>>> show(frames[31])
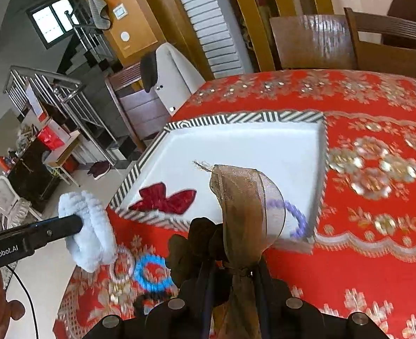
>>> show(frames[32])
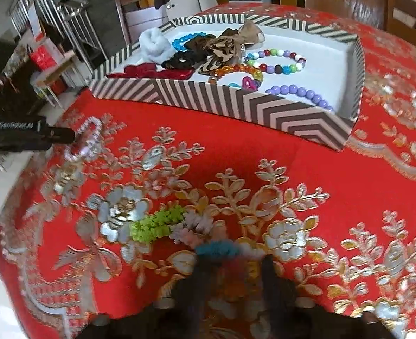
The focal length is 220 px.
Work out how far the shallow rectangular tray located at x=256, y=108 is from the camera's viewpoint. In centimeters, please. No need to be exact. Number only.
17
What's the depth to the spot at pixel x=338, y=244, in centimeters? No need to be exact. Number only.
11
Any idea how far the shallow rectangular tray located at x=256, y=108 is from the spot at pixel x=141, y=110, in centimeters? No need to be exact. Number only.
13
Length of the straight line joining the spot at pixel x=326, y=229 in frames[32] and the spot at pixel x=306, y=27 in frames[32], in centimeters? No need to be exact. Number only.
30
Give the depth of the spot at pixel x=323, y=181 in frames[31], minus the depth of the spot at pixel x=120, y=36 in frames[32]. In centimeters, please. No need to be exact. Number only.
-172
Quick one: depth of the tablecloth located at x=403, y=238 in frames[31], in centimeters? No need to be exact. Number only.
16
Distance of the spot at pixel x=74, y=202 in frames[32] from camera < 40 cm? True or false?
True
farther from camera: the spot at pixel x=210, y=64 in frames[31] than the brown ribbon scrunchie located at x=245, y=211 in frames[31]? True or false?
True
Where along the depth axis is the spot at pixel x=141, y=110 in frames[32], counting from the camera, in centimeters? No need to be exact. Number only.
24
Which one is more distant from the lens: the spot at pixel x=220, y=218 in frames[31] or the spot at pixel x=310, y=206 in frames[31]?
spot at pixel x=220, y=218 in frames[31]
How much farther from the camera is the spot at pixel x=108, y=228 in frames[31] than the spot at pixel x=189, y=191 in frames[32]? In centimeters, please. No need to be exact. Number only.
4
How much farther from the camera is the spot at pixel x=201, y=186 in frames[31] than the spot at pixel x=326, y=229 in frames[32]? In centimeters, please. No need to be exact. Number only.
22
